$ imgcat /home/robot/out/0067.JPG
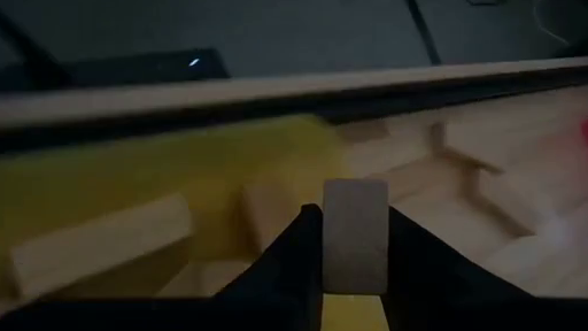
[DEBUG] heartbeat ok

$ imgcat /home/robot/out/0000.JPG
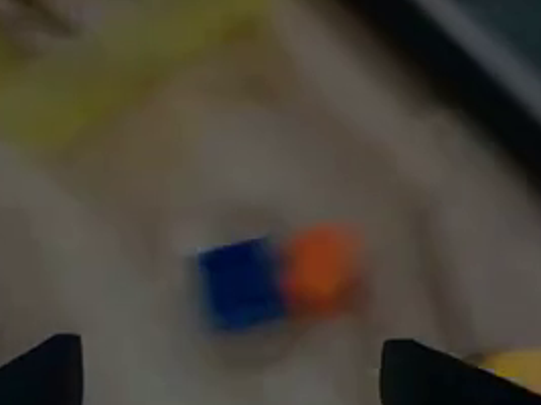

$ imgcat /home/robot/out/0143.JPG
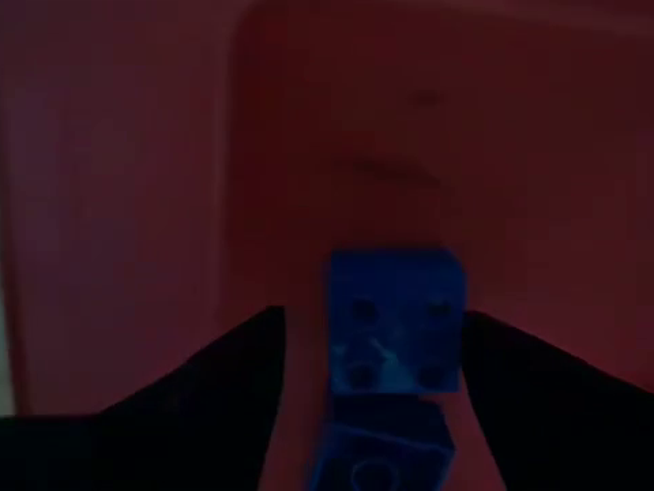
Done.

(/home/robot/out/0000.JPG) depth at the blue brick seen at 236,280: 278 mm
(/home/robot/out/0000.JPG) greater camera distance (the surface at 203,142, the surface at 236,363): The surface at 203,142
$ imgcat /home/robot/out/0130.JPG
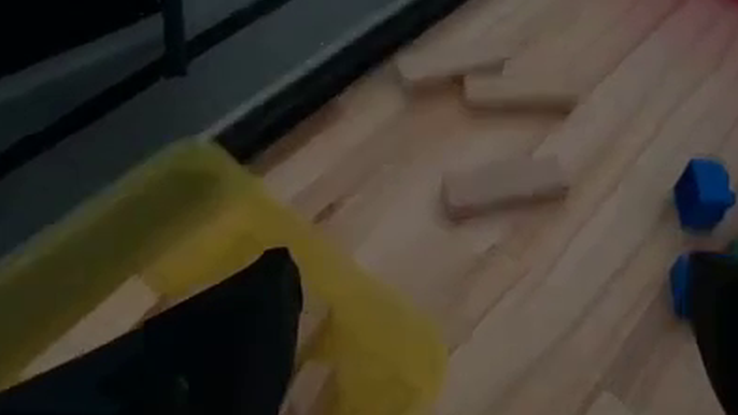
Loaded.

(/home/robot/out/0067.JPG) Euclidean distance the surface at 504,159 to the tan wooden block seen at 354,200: 321 mm
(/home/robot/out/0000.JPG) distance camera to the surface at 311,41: 369 mm
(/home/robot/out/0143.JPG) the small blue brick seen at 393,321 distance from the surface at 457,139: 48 mm
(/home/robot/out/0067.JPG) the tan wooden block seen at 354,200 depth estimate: 86 mm
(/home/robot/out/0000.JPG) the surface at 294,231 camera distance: 321 mm
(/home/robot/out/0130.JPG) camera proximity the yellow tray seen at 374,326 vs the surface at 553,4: The yellow tray seen at 374,326
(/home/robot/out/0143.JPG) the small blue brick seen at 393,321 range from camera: 104 mm
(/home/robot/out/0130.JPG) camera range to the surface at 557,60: 440 mm
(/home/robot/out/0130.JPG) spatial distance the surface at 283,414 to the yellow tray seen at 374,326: 60 mm
